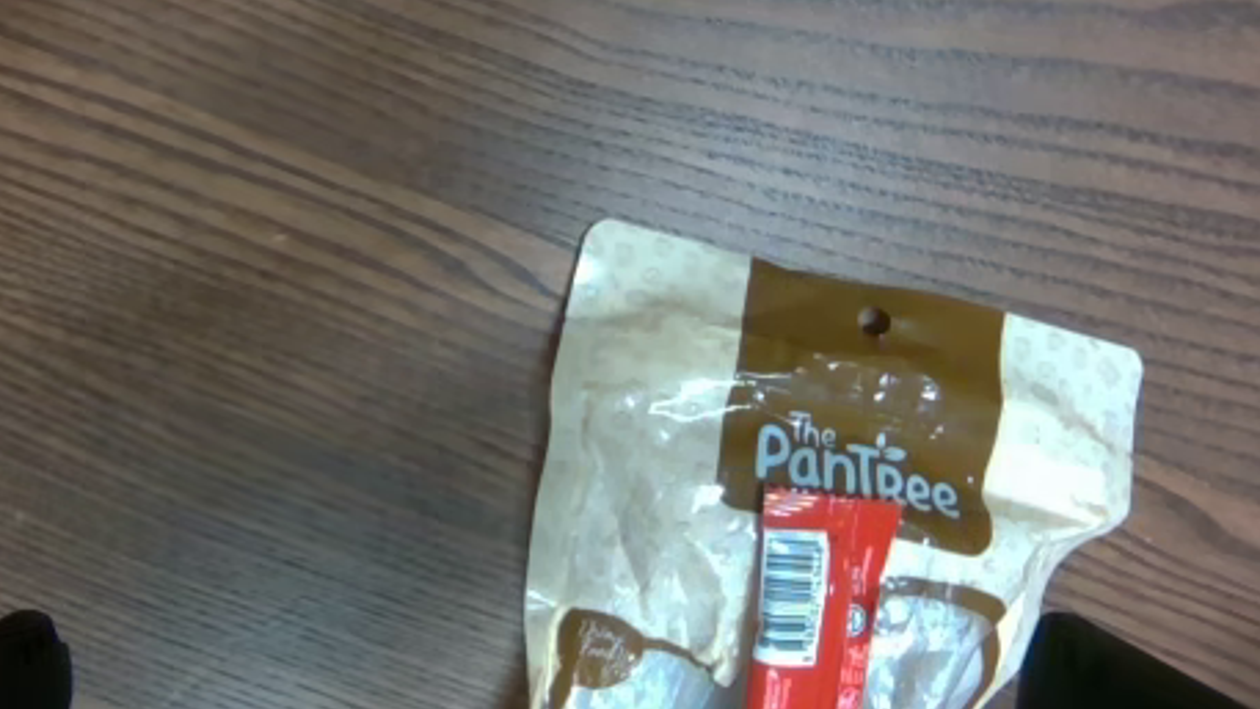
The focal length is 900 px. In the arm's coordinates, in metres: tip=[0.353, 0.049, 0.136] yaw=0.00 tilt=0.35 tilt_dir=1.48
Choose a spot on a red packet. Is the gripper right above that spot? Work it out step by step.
Red packet: at (822, 533)
Going straight down, the gripper lands at: (506, 414)
Offset right in the picture ≈ 0.075 m
Offset up in the picture ≈ -0.023 m
Picture right, in the arm's axes = (cos(yaw), sin(yaw)) = (cos(0.00), sin(0.00)) = (1.000, 0.000)
Picture up, in the arm's axes = (-sin(yaw), cos(yaw)) = (0.000, 1.000)
Move = offset right × picture right + offset up × picture up = 0.075 × (1.000, 0.000) + (-0.023) × (0.000, 1.000) = (0.075, -0.023) m
Goal = tip + move = (0.353, 0.049) + (0.075, -0.023) = (0.428, 0.026) m
Distance to move = √(0.075² + (-0.023)²) = 0.078 m
Lined up (within 0.02 m)? 0.078 ≥ 0.02, so no
